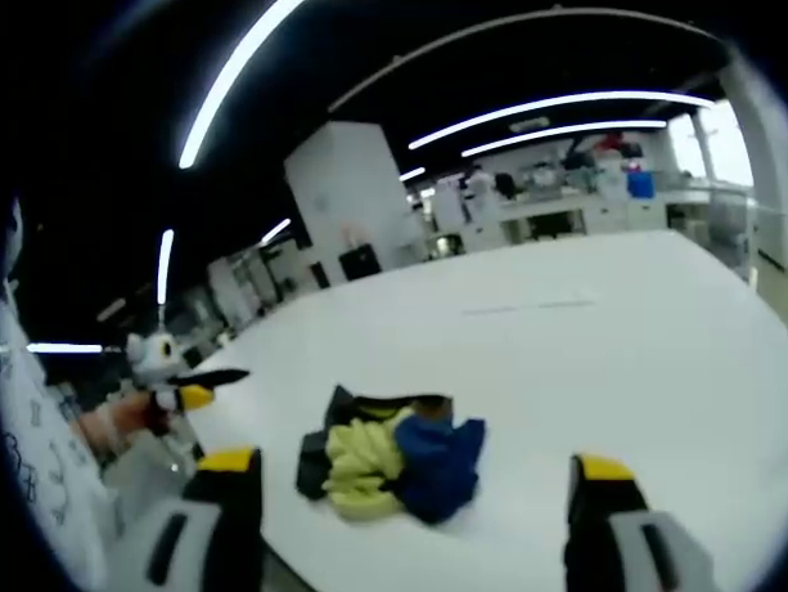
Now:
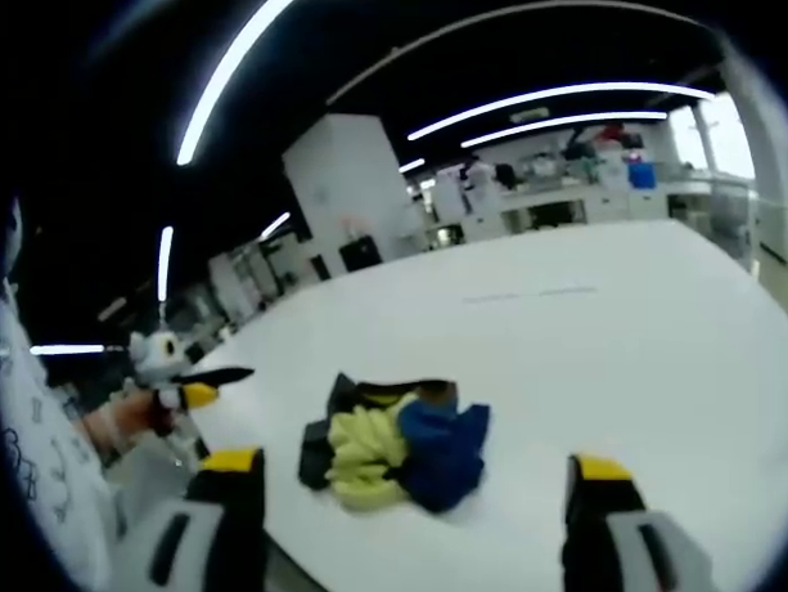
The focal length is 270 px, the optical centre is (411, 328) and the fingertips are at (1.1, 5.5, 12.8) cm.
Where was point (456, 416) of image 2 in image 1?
[452, 431]
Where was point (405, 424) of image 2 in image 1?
[402, 438]
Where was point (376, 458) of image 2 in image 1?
[372, 470]
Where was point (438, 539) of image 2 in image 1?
[434, 549]
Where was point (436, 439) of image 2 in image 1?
[432, 454]
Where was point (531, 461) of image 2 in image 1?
[526, 474]
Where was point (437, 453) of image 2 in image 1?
[433, 467]
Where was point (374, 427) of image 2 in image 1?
[371, 440]
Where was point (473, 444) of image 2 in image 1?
[469, 458]
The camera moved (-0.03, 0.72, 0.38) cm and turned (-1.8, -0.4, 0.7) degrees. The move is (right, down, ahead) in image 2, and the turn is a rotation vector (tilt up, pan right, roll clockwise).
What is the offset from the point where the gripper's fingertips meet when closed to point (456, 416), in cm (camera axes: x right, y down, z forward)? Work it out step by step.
Same point in image 1: (452, 431)
Lens distortion: small
Without the rotation = (452, 431) rotated by (1.8, 0.4, -0.7) degrees = (455, 421)
Parallax in y = 421 − 416 = 5 px, too small to triangulate
Estimated depth ≈ 24.0 cm
Right of the camera ≈ 4.2 cm
Down from the camera ≈ 8.2 cm
Offset = (right, down, depth) − fingertips = (4.2, 8.2, 24.0) − (1.1, 5.5, 12.8) = (3.1, 2.7, 11.2) cm
Is that point where the fingertips would close? no
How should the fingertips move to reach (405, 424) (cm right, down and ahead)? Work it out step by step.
Same point in image 1: (402, 438)
Lens distortion: small
Without the rotation = (402, 438) rotated by (1.8, 0.4, -0.7) degrees = (405, 428)
Parallax in y = 428 − 424 = 4 px, too small to triangulate
Estimated depth ≈ 23.5 cm
Right of the camera ≈ -0.6 cm
Down from the camera ≈ 8.7 cm
Offset = (right, down, depth) − fingertips = (-0.6, 8.7, 23.5) − (1.1, 5.5, 12.8) = (-1.7, 3.2, 10.7) cm
Is that point where the fingertips would close? no
